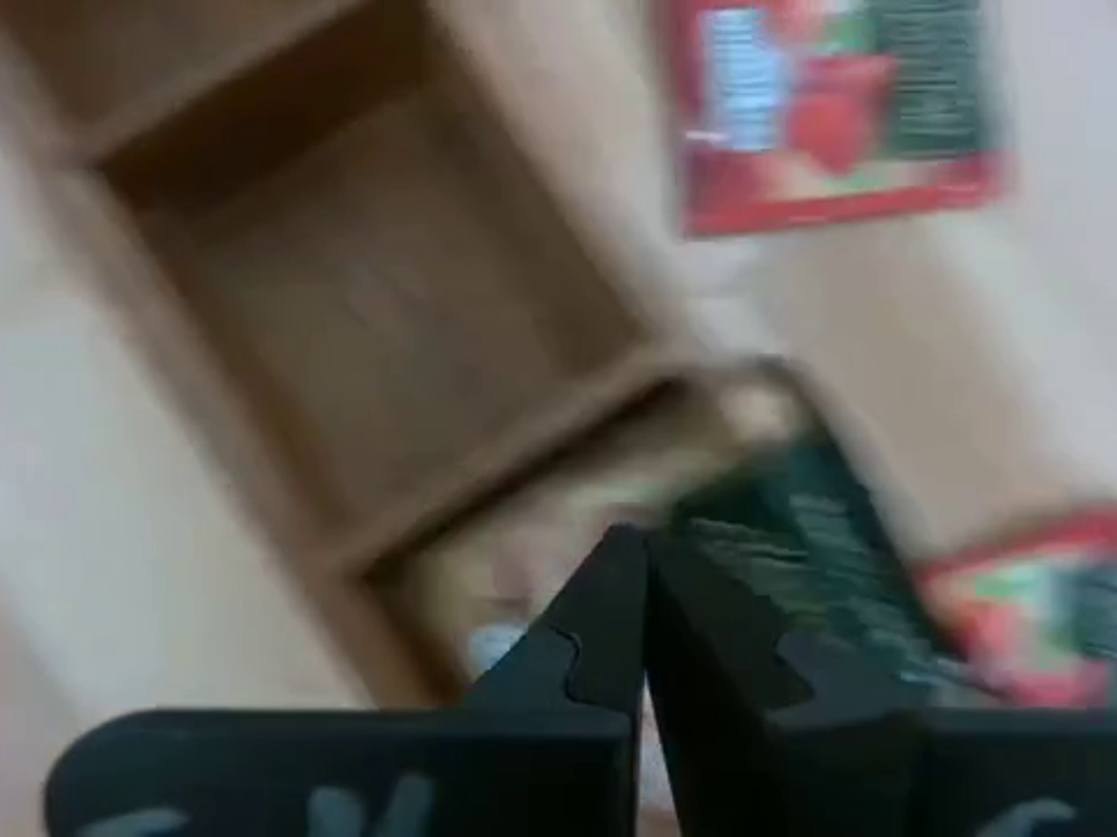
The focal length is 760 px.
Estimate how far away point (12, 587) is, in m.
0.16
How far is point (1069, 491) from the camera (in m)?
0.18
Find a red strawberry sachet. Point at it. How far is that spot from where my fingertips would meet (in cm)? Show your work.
Where the fingertips would meet: at (647, 554), depth ≈ 10.9 cm
Red strawberry sachet: at (836, 131), depth ≈ 17.0 cm
Ahead = object depth - fingertip depth = 17.0 - 10.9 = 6.1 cm
Right of the fingertips ≈ 4.8 cm
Down from the fingertips ≈ -8.5 cm
Total distance = √(ahead² + right² + down²) = √(6.1² + 4.8² + (-8.5)²) = 11.5 cm
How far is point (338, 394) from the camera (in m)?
0.16
